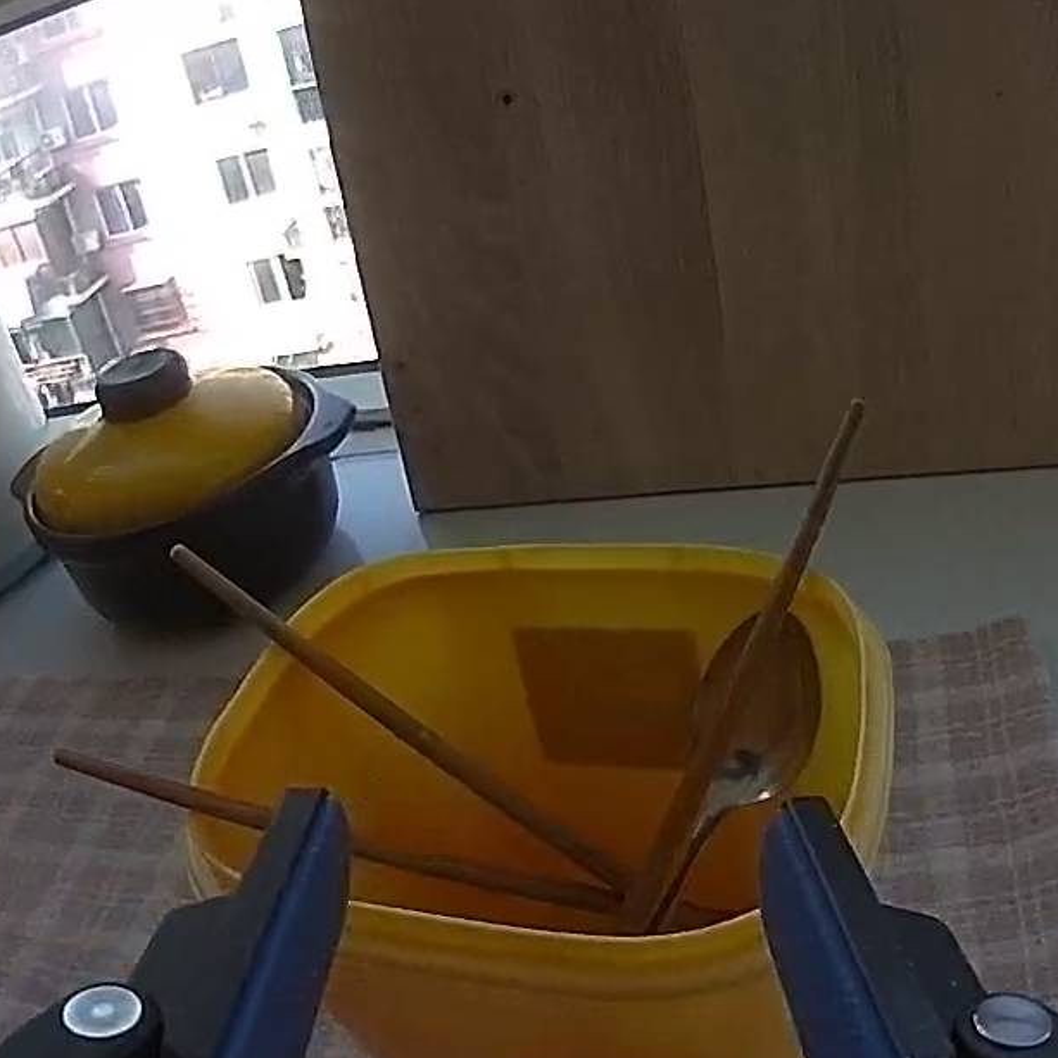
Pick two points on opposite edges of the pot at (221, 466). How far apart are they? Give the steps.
Physical span ≈ 12.8 cm
Opposite edges: (155, 628), (197, 376)
Apparent span = √((197 - 155)² + (628 - 376)²) = 255 px
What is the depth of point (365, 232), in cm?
50.1
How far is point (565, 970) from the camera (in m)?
0.17
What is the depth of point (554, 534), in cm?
53.5
